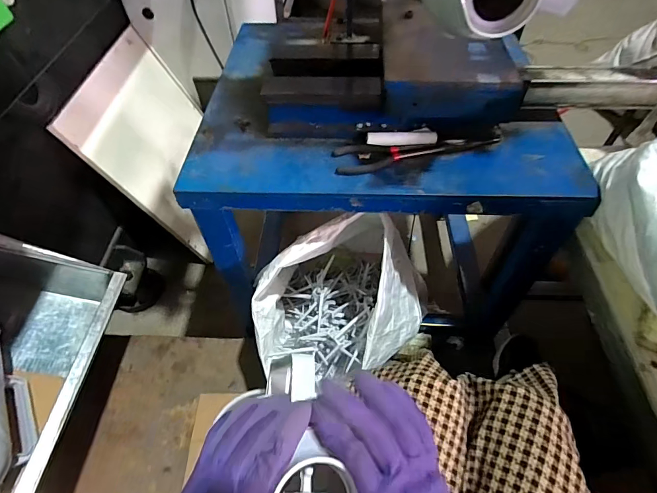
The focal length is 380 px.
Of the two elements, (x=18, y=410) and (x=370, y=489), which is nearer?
(x=370, y=489)

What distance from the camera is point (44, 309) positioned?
0.87 metres

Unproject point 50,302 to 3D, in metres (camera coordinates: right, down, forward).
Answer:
(-0.639, 0.128, 0.882)

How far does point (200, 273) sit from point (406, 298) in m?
0.75

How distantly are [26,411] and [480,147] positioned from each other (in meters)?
0.98

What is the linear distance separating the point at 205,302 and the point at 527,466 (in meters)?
0.98

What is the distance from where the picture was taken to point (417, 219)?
4.510 feet

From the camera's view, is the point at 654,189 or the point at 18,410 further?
the point at 18,410

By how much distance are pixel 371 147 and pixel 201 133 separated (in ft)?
0.98

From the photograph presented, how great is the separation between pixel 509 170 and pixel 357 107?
0.27 m

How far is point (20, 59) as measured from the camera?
67.9 cm

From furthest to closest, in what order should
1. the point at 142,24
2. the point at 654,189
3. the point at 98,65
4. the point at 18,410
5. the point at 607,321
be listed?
the point at 142,24 → the point at 98,65 → the point at 18,410 → the point at 607,321 → the point at 654,189

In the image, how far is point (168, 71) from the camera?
1325 millimetres

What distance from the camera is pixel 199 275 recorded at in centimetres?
126.6

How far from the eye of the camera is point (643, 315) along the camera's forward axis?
50.6 cm

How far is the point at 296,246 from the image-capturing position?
0.70 meters

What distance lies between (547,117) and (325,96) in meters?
0.42

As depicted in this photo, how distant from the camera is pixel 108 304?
2.587 feet

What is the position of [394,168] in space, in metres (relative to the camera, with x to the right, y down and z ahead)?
(0.107, -0.126, 0.616)

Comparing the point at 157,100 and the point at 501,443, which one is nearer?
the point at 501,443

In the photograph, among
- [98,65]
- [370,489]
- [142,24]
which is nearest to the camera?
[370,489]

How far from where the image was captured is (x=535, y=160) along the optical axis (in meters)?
0.61

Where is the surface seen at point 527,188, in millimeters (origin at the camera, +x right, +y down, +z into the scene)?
(298, -87, 576)
